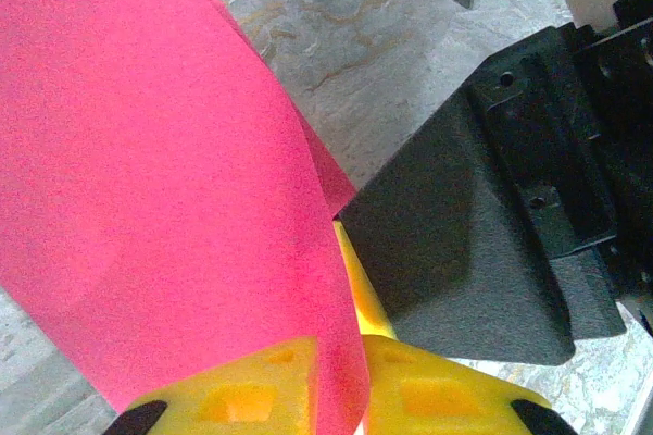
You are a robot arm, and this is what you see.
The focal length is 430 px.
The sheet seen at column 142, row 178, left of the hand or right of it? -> left
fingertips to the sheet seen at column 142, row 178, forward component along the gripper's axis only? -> 43 mm
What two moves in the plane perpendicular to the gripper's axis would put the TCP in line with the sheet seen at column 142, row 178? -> 56 mm left, 25 mm up
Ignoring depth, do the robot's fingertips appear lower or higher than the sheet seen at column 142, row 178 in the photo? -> lower
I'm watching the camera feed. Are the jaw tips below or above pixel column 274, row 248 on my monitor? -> below
